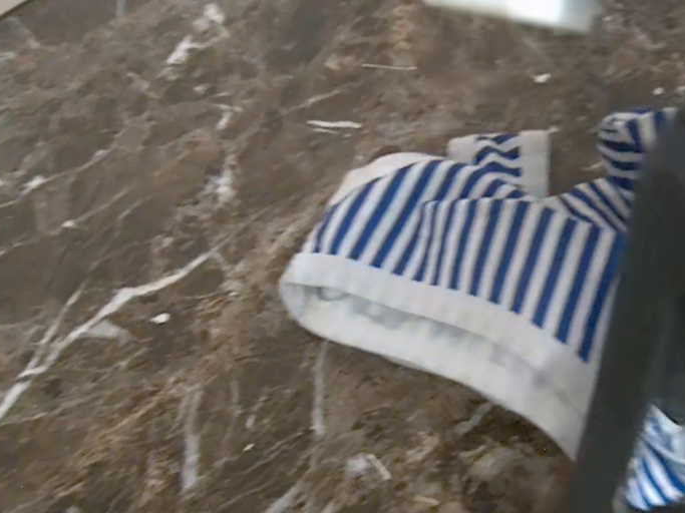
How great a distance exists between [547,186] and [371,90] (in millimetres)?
105

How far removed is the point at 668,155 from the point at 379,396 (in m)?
0.201

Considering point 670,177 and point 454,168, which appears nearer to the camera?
point 670,177

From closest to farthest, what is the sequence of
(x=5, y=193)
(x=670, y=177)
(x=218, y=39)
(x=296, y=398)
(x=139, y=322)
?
(x=670, y=177) < (x=296, y=398) < (x=139, y=322) < (x=5, y=193) < (x=218, y=39)

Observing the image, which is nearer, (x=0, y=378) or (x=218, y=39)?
(x=0, y=378)

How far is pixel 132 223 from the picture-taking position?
0.349 metres

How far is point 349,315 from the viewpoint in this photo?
0.274m

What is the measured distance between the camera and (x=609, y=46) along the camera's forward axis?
0.338 meters

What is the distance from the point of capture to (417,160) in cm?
29.6

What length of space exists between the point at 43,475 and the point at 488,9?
24.6cm

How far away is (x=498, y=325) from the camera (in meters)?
0.238

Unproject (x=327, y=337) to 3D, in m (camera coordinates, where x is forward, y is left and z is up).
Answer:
(0.292, 0.004, -0.033)

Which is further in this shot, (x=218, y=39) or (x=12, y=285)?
(x=218, y=39)

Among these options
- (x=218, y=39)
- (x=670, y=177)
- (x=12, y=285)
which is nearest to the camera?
(x=670, y=177)

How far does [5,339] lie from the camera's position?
0.331m

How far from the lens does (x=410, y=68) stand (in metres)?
0.361

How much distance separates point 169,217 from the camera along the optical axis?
1.135 ft

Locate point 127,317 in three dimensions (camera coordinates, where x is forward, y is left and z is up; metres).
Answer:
(0.322, 0.089, -0.028)

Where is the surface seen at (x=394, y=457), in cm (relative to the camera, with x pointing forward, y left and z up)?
(25.6, -2.1, -7.3)

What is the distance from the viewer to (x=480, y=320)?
0.243 metres

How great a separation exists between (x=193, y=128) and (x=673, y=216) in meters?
0.313

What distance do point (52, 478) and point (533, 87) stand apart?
10.47 inches
